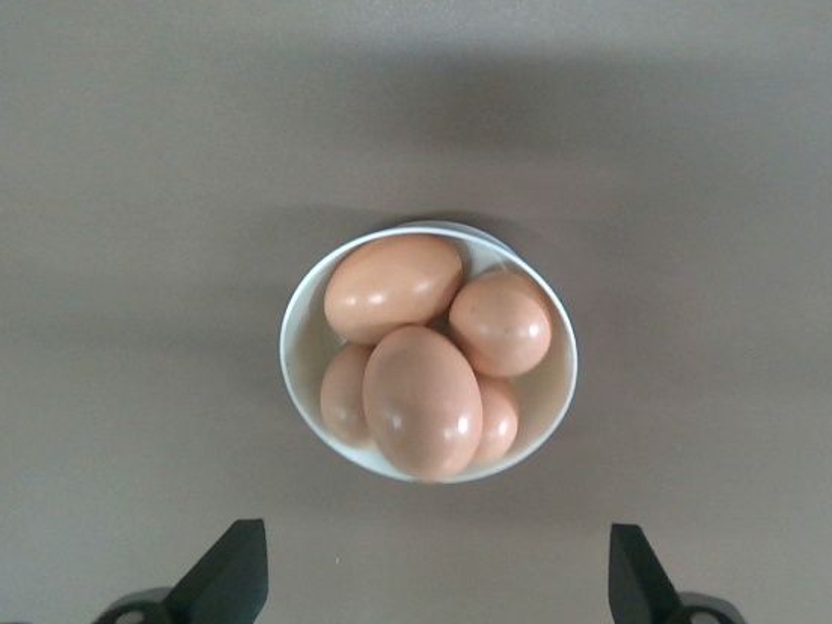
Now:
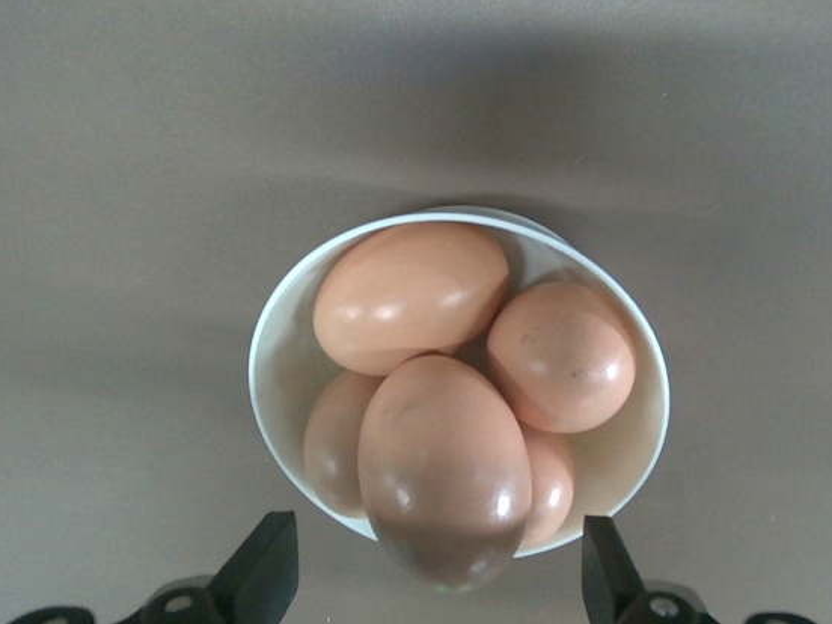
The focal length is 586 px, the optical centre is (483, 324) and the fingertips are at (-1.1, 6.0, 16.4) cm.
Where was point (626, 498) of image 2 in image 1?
[554, 423]
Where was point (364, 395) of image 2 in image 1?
[362, 359]
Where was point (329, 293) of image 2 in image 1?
[334, 287]
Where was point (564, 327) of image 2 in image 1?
[500, 302]
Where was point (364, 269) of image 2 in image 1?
[359, 269]
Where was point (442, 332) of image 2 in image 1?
[416, 310]
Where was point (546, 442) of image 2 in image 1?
[494, 384]
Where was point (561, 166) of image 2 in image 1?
[503, 185]
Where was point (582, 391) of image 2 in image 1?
[514, 345]
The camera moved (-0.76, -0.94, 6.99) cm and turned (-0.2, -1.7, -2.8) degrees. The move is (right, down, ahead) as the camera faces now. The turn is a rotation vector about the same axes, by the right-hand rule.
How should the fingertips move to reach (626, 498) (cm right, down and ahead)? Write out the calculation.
Same point in image 1: (554, 423)
Lens distortion: small
With the camera's turn undone = (554, 423) rotated by (0.2, 1.7, 2.8) degrees = (567, 425)
Parallax in y = 425 - 498 = -73 px
Pixels from centre = 425 - 324 = 101 px
Depth = (focal length * move down - pixels from centre * move ahead) / parallax = (586 * (-0.94) - 101 * 6.99) / (-73) = (-550.84 - 705.99) / (-73) = -1256.83 / (-73) = 17.2 cm
Right of the camera = (x - centre x) * depth / focal length = (626 - 483) * 17.2 / 586 = 4.2 cm
Down from the camera = (y - centre y) * depth / focal length = (498 - 324) * 17.2 / 586 = 5.1 cm
From the fingertips = (right, down, depth) - fingertips = (4.2, 5.1, 17.2) - (-1.1, 6.0, 16.4) = (5.3, -0.9, 0.8) cm
Between the fingers? no
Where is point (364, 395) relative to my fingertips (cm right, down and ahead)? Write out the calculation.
Same point in image 1: (362, 359)
Lens distortion: small
With the camera's turn undone = (362, 359) rotated by (0.2, 1.7, 2.8) degrees = (379, 351)
Parallax in y = 351 - 395 = -44 px
Pixels from centre = 351 - 324 = 27 px
Depth = (focal length * move down - pixels from centre * move ahead) / parallax = (586 * (-0.94) - 27 * 6.99) / (-44) = (-550.84 - 188.73) / (-44) = -739.57 / (-44) = 16.8 cm
Right of the camera = (x - centre x) * depth / focal length = (364 - 483) * 16.8 / 586 = -3.4 cm
Down from the camera = (y - centre y) * depth / focal length = (395 - 324) * 16.8 / 586 = 2.0 cm
From the fingertips = (right, down, depth) - fingertips = (-3.4, 2.0, 16.8) - (-1.1, 6.0, 16.4) = (-2.3, -4.0, 0.4) cm
Between the fingers? no
